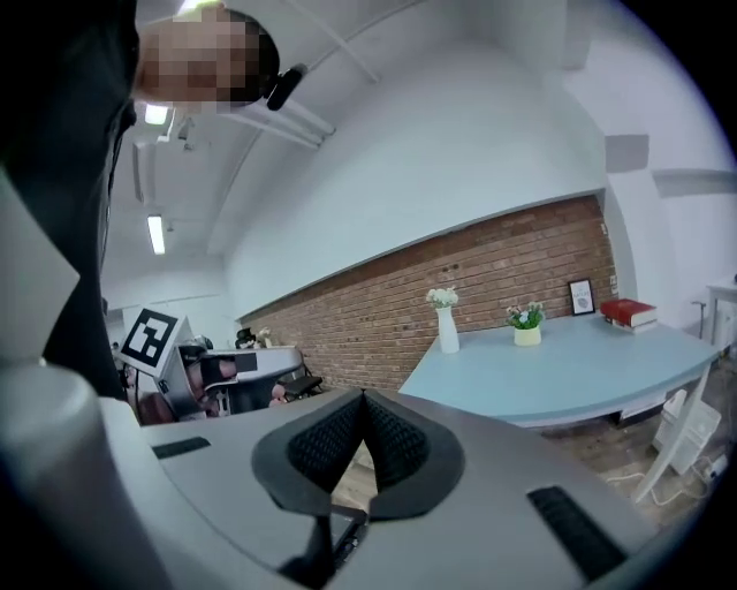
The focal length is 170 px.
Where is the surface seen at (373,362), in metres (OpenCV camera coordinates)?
(0.095, 0.598, 1.647)

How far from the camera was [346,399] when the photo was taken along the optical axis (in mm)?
90

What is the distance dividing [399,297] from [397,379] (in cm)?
77.2

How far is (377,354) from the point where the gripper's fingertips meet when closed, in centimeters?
156.8

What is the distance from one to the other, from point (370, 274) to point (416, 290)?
1.391 feet

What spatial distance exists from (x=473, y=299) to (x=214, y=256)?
193.58 inches

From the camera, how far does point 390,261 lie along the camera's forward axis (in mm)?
1356

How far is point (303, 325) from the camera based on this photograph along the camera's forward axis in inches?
85.32

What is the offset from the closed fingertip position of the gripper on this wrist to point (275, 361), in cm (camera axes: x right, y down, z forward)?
(-7.9, 0.6, 4.9)

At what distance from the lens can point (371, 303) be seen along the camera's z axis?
60.49 inches

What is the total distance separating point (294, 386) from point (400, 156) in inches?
93.58

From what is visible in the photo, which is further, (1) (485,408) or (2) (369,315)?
(2) (369,315)

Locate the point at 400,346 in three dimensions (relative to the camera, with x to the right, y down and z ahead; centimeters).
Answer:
(31.0, 38.6, 145.0)

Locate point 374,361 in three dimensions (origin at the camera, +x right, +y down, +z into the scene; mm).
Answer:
(105, 581, 1634)

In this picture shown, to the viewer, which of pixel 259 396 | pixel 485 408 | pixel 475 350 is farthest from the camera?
pixel 475 350

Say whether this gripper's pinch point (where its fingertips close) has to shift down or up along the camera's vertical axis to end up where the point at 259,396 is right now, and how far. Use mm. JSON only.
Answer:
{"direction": "down", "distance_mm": 57}

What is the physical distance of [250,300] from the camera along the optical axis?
2.69 m

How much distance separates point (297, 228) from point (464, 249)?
1579 mm

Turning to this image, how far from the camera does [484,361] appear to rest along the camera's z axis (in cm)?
68.4

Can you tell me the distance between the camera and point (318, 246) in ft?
5.17

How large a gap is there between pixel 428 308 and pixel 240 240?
3.20 metres

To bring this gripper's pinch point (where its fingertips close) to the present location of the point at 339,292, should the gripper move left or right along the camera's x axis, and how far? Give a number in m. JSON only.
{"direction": "left", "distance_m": 0.241}

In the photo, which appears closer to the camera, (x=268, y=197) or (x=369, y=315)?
(x=369, y=315)

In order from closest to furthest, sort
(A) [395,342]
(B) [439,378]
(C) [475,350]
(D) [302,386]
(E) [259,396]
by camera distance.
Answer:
(E) [259,396]
(B) [439,378]
(C) [475,350]
(A) [395,342]
(D) [302,386]

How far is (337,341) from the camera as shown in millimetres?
1863

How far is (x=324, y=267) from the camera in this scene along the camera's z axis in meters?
1.59

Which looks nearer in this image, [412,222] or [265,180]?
[412,222]
